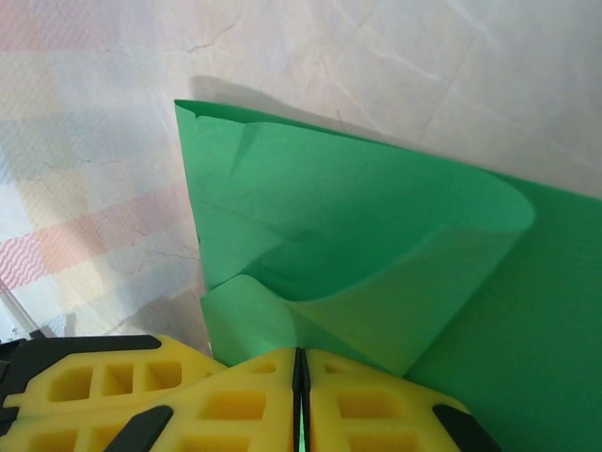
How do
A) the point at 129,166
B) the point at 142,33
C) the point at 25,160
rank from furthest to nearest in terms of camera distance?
the point at 25,160
the point at 129,166
the point at 142,33

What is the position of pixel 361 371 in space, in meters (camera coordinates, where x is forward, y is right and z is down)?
(0.075, 0.013, 0.029)

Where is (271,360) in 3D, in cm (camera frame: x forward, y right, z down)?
(8.2, -0.6, 2.9)

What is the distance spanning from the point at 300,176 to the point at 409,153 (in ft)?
0.07

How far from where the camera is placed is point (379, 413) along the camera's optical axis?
0.07 meters

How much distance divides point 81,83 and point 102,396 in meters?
0.10

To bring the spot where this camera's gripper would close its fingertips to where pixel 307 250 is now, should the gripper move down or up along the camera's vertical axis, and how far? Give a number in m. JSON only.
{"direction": "up", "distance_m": 0.030}

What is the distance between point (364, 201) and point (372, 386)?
35 mm

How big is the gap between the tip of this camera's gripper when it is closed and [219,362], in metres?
0.04

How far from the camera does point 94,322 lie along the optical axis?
0.23 meters

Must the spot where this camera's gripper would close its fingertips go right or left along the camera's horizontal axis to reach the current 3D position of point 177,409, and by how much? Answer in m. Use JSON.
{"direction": "left", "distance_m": 0.022}

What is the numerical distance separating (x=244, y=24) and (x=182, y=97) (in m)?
0.03

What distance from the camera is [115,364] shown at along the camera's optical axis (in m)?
0.11

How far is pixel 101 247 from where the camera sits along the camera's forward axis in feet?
0.55

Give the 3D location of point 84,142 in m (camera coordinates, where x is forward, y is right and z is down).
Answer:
(0.136, -0.079, -0.031)

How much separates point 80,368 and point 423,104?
0.370 feet

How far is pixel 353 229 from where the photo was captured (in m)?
0.07

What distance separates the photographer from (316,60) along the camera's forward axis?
60 millimetres

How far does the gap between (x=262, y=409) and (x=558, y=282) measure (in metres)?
0.05

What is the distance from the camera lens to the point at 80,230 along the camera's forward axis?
17.8 cm

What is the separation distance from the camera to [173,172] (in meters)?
0.10

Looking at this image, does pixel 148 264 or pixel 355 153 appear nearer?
pixel 355 153

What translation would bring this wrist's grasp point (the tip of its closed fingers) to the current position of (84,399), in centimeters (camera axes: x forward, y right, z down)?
(0.5, -5.8, 1.1)

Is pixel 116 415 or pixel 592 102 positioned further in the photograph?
pixel 116 415

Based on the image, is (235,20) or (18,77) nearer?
(235,20)

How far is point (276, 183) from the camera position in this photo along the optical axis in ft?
0.24

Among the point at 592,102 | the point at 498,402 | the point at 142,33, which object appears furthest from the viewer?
the point at 142,33
